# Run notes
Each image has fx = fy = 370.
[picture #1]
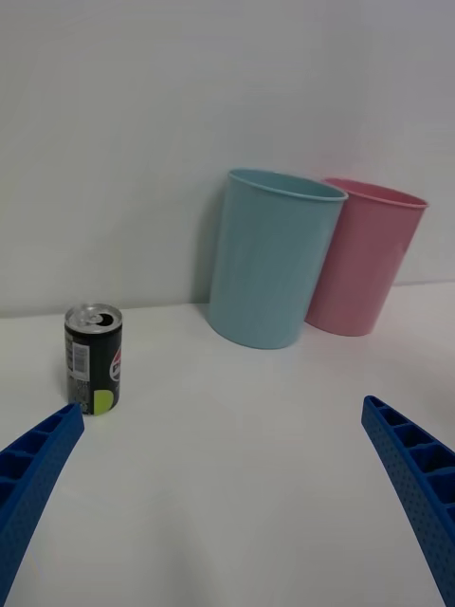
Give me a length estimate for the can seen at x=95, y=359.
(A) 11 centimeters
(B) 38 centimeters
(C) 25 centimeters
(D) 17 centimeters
A

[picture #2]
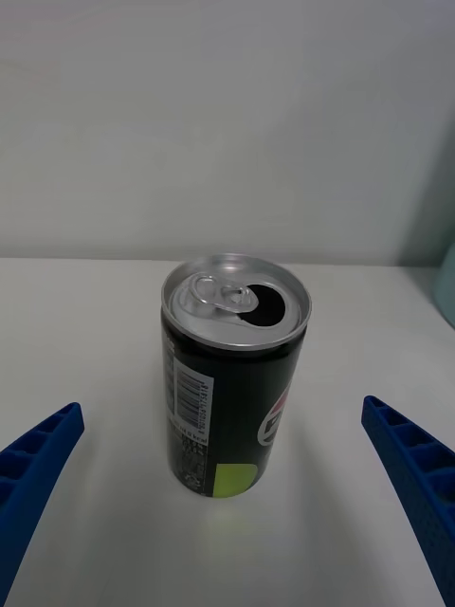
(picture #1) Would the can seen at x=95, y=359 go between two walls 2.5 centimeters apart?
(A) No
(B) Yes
A

